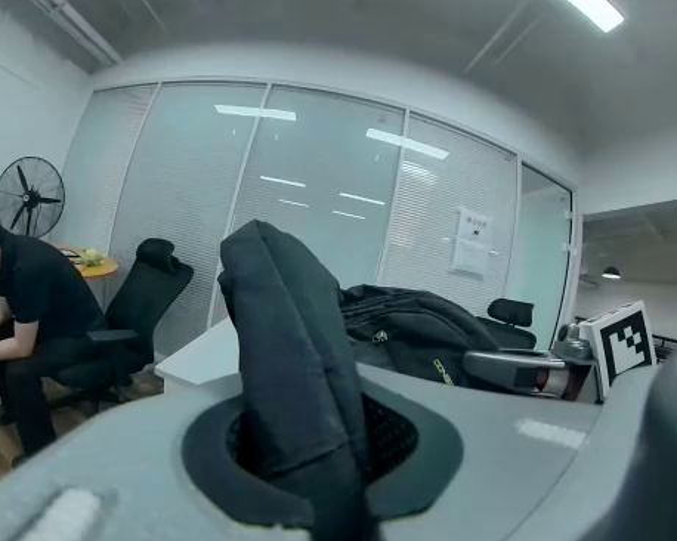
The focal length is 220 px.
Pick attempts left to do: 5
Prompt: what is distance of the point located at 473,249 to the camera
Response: roughly 1.58 m

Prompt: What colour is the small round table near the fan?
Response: Yellow-orange

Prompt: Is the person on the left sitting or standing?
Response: The person is sitting down.

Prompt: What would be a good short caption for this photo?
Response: Wide-angle view of an office

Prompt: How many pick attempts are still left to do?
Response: 5 pick attempts

